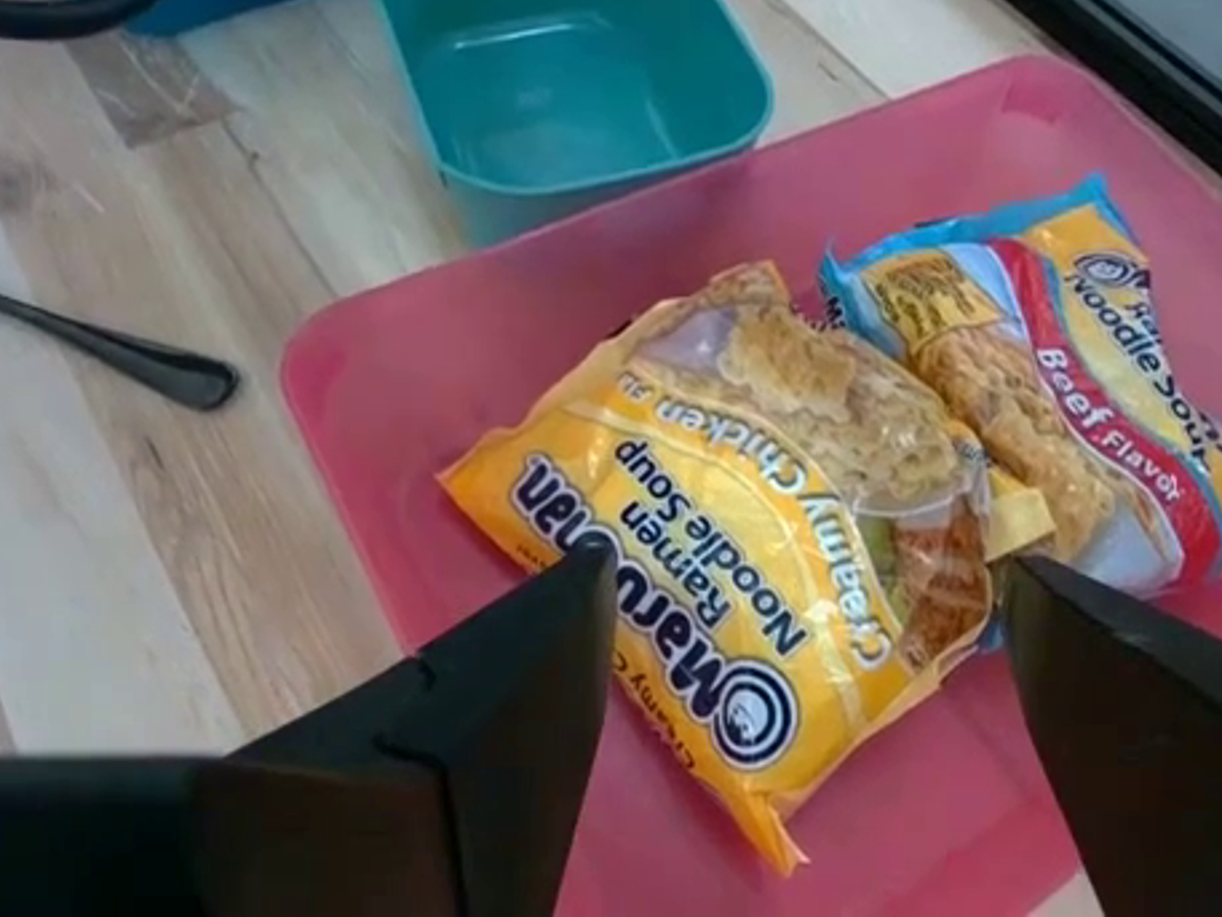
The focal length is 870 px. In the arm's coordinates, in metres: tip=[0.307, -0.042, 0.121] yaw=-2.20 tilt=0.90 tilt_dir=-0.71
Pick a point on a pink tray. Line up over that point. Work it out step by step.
Pink tray: pixel (421, 367)
Where the gripper would land: (737, 749)
Gap right in the picture: about -0.085 m
Gap up in the picture: about 0.094 m
Picture right, in the arm's axes = (cos(yaw), sin(yaw)) = (cos(-2.20), sin(-2.20)) = (-0.589, -0.808)
Picture up, in the arm's axes = (-sin(yaw), cos(yaw)) = (0.808, -0.589)
Move = gap right * picture right + gap up * picture up = -0.085 * (-0.589, -0.808) + 0.094 * (0.808, -0.589) = (0.126, 0.013) m
New position = tip + move = (0.307, -0.042) + (0.126, 0.013) = (0.433, -0.029) m
Length of the move = sqrt(0.126^2 + 0.013^2) = 0.127 m
Lined up before moving (within 0.02 m)? 0.127 >= 0.02, so no
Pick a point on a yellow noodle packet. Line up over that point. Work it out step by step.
Yellow noodle packet: pixel (742, 453)
Where the gripper would land: (737, 749)
Gap right in the picture: about 0.000 m
Gap up in the picture: about 0.071 m
Picture right, in the arm's axes = (cos(yaw), sin(yaw)) = (cos(-2.20), sin(-2.20)) = (-0.589, -0.808)
Picture up, in the arm's axes = (-sin(yaw), cos(yaw)) = (0.808, -0.589)
Move = gap right * picture right + gap up * picture up = 0.000 * (-0.589, -0.808) + 0.071 * (0.808, -0.589) = (0.057, -0.042) m
New position = tip + move = (0.307, -0.042) + (0.057, -0.042) = (0.364, -0.084) m
Length of the move = sqrt(0.057^2 + (-0.042)^2) = 0.071 m
Lined up before moving (within 0.02 m)? 0.071 >= 0.02, so no
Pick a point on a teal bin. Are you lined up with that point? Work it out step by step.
Teal bin: pixel (586, 76)
Where the gripper would land: (737, 749)
Gap right in the picture: about -0.056 m
Gap up in the picture: about 0.259 m
Picture right, in the arm's axes = (cos(yaw), sin(yaw)) = (cos(-2.20), sin(-2.20)) = (-0.589, -0.808)
Picture up, in the arm's axes = (-sin(yaw), cos(yaw)) = (0.808, -0.589)
Move = gap right * picture right + gap up * picture up = -0.056 * (-0.589, -0.808) + 0.259 * (0.808, -0.589) = (0.242, -0.107) m
New position = tip + move = (0.307, -0.042) + (0.242, -0.107) = (0.549, -0.149) m
Length of the move = sqrt(0.242^2 + (-0.107)^2) = 0.265 m
Lined up (within 0.02 m)? 0.265 >= 0.02, so no
